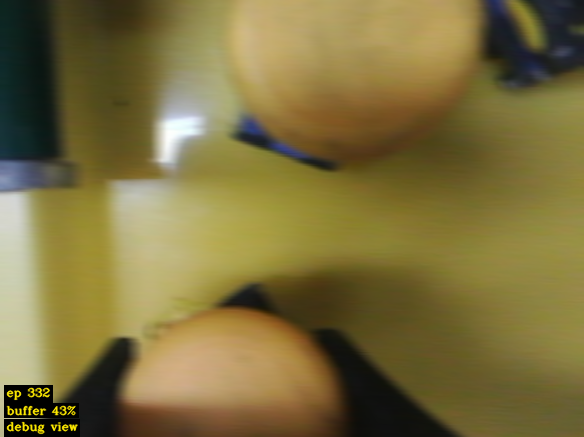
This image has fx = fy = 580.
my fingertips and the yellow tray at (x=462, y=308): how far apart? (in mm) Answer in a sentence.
The distance from the fingertips to the yellow tray at (x=462, y=308) is 81mm.
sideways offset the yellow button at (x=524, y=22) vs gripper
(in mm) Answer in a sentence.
To line the gripper up with the yellow button at (x=524, y=22), it needs to move 61mm to the right.
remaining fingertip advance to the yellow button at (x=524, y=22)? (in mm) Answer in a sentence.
Along the tool axis, the yellow button at (x=524, y=22) sits beyond the tool tip by 34mm.
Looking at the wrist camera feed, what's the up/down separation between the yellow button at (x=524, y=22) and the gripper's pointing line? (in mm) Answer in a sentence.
The TCP, moving up or down in the tool frame to center on the yellow button at (x=524, y=22), needs to go 67mm up.
